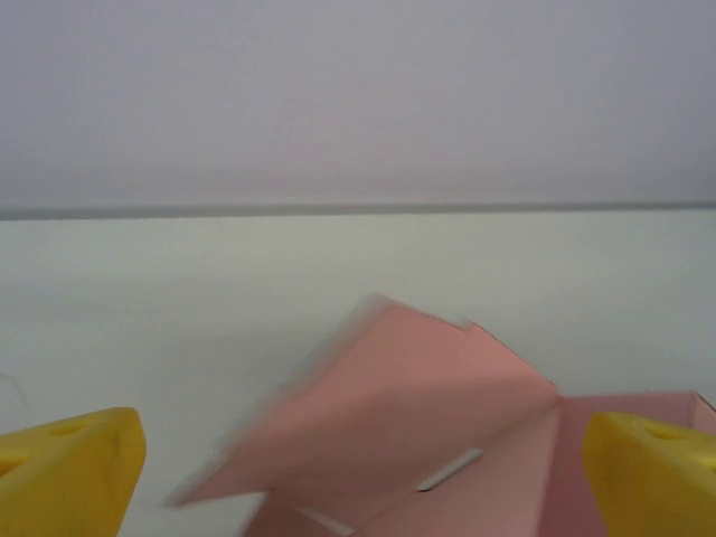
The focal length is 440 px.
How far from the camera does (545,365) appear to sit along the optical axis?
399 millimetres

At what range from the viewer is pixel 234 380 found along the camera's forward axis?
1.157 feet

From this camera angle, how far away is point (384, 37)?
430mm

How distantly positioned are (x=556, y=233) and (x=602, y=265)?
68 mm

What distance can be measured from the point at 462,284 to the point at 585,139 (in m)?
0.276

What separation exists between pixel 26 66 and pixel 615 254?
25.82 inches

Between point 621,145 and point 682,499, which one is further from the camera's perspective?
point 621,145

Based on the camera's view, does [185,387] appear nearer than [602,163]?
Yes

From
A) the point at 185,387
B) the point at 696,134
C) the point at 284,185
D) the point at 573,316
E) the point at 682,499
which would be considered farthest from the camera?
the point at 696,134

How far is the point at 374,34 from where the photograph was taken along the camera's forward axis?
42.7 centimetres

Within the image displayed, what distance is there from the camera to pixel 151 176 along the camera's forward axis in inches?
19.32

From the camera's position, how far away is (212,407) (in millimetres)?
333

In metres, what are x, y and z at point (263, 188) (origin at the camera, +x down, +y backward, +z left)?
(-0.097, -0.532, 0.110)

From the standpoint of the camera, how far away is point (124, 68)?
0.412 metres

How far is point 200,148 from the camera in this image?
481mm

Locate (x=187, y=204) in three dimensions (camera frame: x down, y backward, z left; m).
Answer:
(-0.077, -0.524, 0.200)

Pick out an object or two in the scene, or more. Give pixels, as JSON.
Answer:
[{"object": "card", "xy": [414, 425]}]

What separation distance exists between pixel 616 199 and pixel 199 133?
58.8 centimetres
